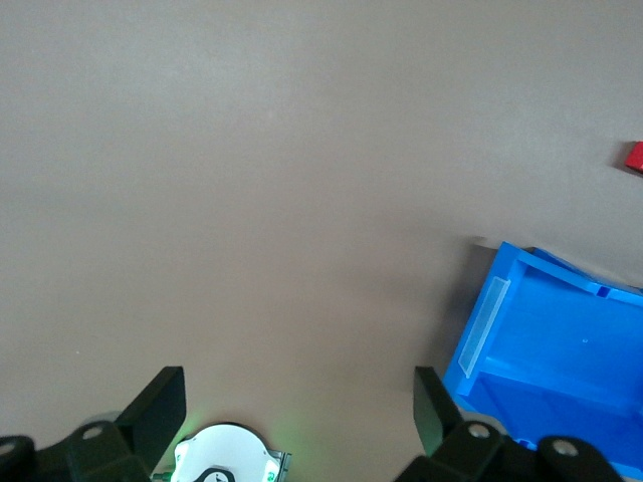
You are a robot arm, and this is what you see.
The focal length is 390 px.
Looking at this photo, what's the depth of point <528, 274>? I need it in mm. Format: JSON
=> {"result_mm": 577}
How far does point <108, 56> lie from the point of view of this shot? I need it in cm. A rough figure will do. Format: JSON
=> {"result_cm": 53}
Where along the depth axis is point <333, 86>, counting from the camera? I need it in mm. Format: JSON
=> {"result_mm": 534}
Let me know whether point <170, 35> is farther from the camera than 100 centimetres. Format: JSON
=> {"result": false}
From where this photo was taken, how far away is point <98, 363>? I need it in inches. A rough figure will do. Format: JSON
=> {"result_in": 25}
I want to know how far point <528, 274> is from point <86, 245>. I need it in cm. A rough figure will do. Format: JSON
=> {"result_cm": 67}
